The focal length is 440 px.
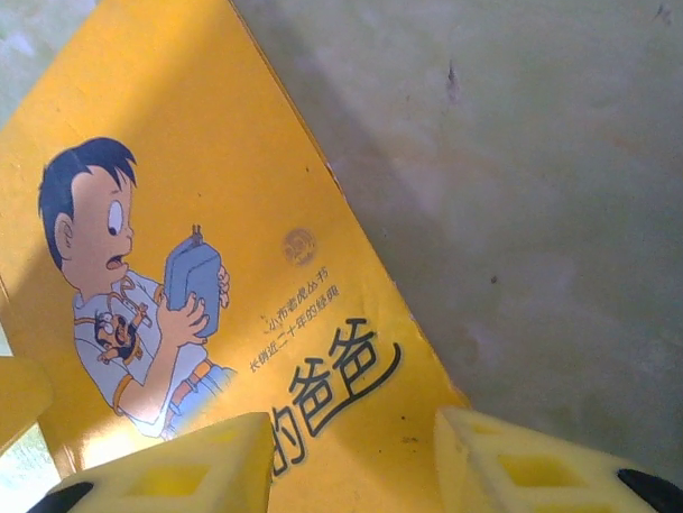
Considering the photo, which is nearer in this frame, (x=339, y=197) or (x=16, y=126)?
(x=339, y=197)

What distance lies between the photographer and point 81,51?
0.152 meters

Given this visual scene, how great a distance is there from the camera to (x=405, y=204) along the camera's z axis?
115mm

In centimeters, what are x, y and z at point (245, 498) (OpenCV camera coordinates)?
(-1.6, 4.0, 7.1)

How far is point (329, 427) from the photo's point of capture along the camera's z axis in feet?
0.361

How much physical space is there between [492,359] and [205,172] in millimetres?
93

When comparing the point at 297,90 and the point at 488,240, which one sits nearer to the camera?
the point at 488,240

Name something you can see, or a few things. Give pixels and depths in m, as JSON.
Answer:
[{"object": "book", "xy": [208, 212], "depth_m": 0.126}]

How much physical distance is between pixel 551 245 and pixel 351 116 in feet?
0.202

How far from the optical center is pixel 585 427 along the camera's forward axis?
99 millimetres

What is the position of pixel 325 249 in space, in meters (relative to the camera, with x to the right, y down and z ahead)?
(-0.004, -0.002, 0.111)

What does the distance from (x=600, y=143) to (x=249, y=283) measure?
0.092 metres

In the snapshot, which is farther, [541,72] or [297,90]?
[297,90]

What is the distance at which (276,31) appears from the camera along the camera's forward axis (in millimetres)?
129

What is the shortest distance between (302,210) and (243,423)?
0.054 meters

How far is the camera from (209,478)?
65 millimetres

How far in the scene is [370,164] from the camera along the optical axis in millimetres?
118

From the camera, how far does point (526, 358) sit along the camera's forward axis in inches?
4.08
